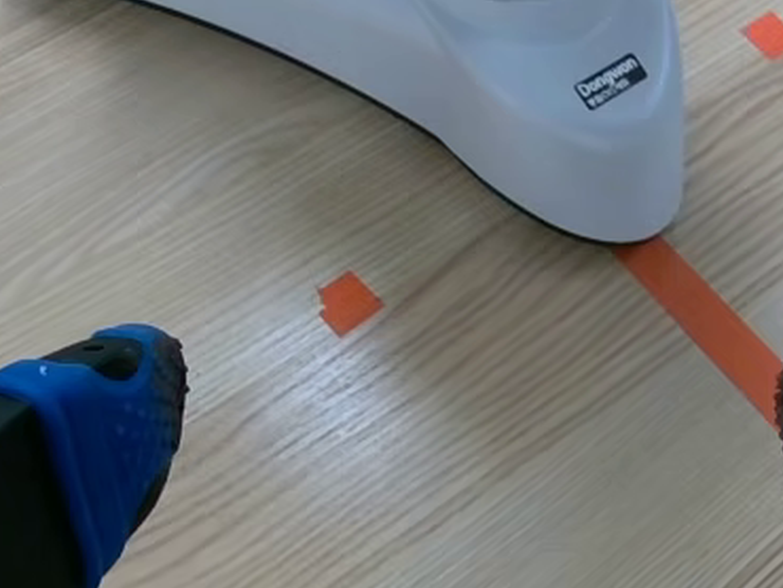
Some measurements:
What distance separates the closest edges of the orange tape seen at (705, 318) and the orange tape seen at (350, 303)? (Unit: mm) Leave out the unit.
89
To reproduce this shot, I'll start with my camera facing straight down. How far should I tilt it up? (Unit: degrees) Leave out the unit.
27
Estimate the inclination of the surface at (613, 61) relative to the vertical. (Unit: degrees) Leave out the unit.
68
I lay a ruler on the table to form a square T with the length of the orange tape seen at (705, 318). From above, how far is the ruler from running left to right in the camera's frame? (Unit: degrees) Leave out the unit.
35
